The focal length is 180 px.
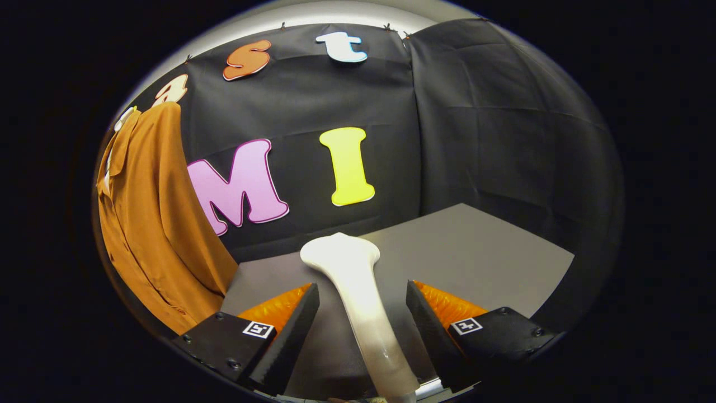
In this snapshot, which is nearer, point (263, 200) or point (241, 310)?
point (241, 310)

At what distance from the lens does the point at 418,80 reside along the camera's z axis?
616 mm

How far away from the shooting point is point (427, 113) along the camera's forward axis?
2.216ft

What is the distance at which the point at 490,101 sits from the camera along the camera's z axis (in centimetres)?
43.7

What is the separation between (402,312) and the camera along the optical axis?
0.573 ft

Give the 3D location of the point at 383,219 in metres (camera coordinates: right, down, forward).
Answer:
(0.098, 0.054, 0.833)

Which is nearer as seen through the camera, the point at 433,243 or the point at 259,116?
the point at 433,243

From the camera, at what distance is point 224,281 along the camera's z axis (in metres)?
0.223

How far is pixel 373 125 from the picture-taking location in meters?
0.658

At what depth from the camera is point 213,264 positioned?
0.210 metres

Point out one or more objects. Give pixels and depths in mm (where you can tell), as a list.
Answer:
- steamer (358, 302): 157 mm
- orange shirt (151, 224)
- grey desk (481, 252): 236 mm

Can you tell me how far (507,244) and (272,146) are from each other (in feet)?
2.369

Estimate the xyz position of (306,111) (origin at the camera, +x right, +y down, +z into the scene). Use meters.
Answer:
(-0.200, -0.405, 0.552)

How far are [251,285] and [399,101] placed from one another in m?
0.869

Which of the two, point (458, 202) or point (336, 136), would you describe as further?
point (458, 202)

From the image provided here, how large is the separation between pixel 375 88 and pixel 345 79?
0.133 m

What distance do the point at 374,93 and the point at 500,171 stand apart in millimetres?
611

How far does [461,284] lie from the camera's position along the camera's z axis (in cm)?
19.3
